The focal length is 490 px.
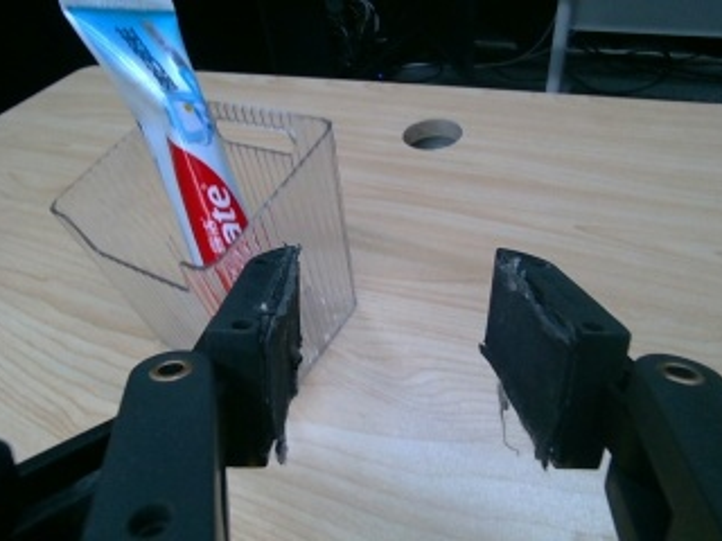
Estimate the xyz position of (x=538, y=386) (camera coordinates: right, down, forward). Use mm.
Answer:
(30, 20, 83)

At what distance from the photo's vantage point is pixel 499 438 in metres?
0.224

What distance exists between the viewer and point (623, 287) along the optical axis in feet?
0.895

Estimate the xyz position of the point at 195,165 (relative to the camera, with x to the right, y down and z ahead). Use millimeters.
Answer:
(-76, -48, 223)

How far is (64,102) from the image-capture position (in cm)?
59.4

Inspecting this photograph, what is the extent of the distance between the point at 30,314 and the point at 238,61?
144.9 cm

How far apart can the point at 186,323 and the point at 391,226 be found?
0.520 feet

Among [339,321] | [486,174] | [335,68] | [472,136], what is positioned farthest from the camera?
[335,68]

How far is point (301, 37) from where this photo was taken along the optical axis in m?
1.548

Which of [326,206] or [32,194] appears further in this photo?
[32,194]

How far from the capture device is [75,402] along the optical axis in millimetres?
275

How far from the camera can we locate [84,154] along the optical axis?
0.487m

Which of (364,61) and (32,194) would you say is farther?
(364,61)

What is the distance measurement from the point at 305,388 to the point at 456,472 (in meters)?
0.087

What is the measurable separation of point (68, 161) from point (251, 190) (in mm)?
314

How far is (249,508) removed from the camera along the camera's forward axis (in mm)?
219

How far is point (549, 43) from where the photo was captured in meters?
1.715
